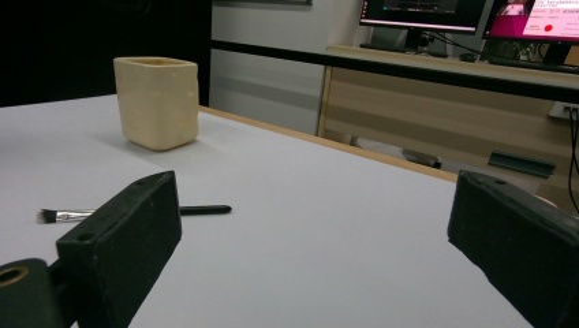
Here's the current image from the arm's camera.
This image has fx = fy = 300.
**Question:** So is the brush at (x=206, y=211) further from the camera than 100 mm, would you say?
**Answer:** yes

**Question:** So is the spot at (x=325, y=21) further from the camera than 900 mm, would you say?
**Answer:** yes

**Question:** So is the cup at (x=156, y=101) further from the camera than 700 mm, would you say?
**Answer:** no

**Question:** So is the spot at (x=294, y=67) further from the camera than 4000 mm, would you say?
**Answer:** no

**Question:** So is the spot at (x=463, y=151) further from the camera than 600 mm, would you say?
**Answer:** yes

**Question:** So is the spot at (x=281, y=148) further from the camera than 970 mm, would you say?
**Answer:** no

